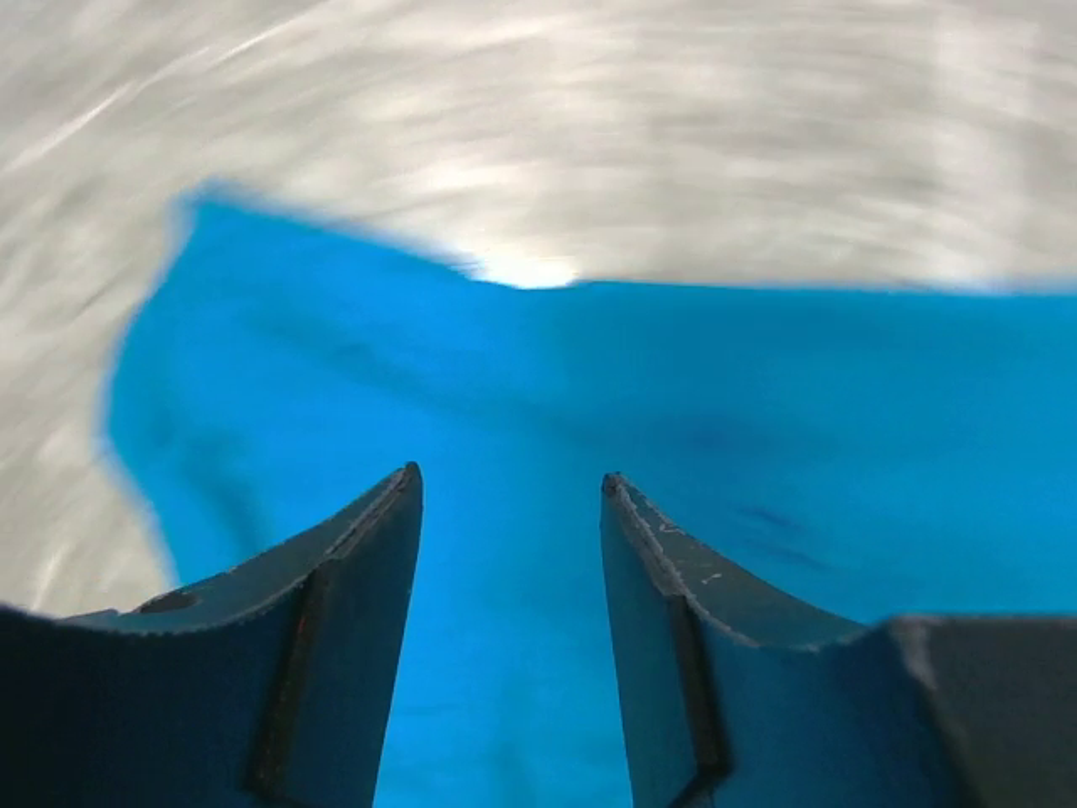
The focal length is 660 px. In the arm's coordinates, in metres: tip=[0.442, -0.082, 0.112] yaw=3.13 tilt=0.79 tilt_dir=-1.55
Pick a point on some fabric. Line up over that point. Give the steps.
Fabric: pixel (869, 446)
Spot straight below the gripper: (531, 432)
Error right in the image ≈ 0.122 m
Error up in the image ≈ -0.003 m
Image right, in the arm's axes = (cos(yaw), sin(yaw)) = (cos(3.13), sin(3.13)) = (-1.000, 0.012)
Image up, in the arm's axes = (-sin(yaw), cos(yaw)) = (-0.012, -1.000)
Move = error right * image right + error up * image up = 0.122 * (-1.000, 0.012) + (-0.003) * (-0.012, -1.000) = (-0.122, 0.004) m
Goal = tip + move = (0.442, -0.082) + (-0.122, 0.004) = (0.320, -0.078) m
Length of the move = sqrt((-0.122)^2 + 0.004^2) = 0.122 m
Lined up before the move (within 0.02 m)? 0.122 >= 0.02, so no
